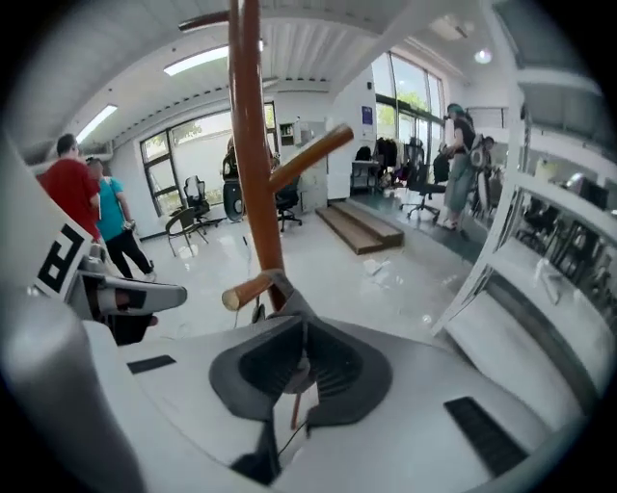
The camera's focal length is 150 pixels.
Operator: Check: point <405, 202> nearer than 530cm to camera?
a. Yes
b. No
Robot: a. Yes
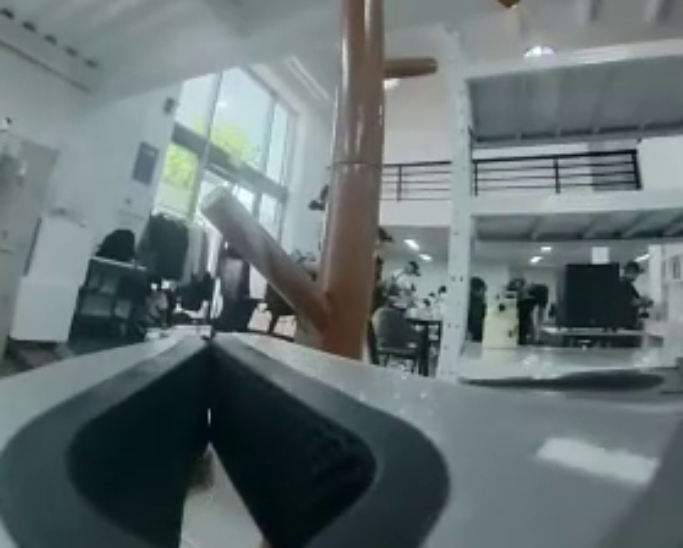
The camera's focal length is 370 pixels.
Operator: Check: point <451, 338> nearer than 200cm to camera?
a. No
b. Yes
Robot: b. Yes
